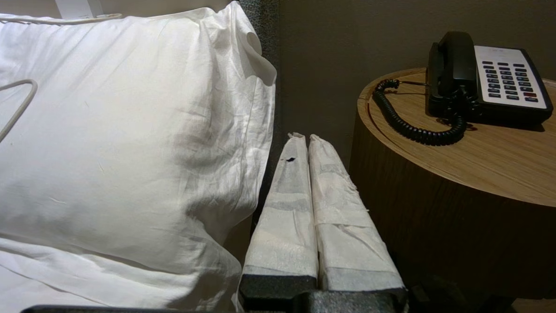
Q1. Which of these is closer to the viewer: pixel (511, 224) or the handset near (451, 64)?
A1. pixel (511, 224)

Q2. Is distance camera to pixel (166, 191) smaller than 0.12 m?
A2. Nope.

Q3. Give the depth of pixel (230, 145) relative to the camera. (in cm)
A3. 40 cm or so.

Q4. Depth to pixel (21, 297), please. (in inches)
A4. It's about 9 in away.

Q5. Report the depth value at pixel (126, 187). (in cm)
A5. 27 cm or so.

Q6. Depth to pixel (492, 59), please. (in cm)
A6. It's 51 cm away.

